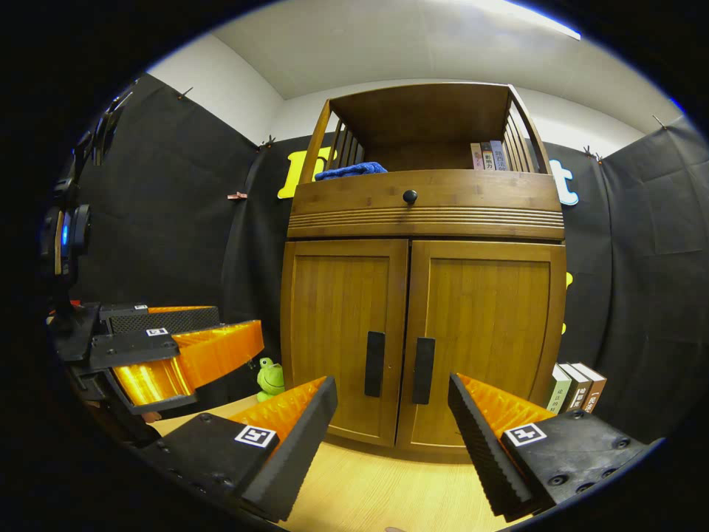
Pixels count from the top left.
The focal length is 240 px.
In this image, the depth of the green toy frog near [270, 378] is roughly 23 inches.
For the spot at pixel [300, 139] versus the wooden double-door shoe cabinet near [426, 295], the deeper object is the spot at pixel [300, 139].
The camera sees the round knob near [410, 196] at a depth of 16 inches.
From the viewpoint of this photo, the dark vertical handle near [374, 363] is 15 inches away.
Of the spot at pixel [238, 117] and the spot at pixel [342, 188], the lower depth value goes to the spot at pixel [342, 188].
The picture puts the spot at pixel [493, 329] at a depth of 13 inches.
The estimated depth of the spot at pixel [225, 137] from the camera is 38 inches.
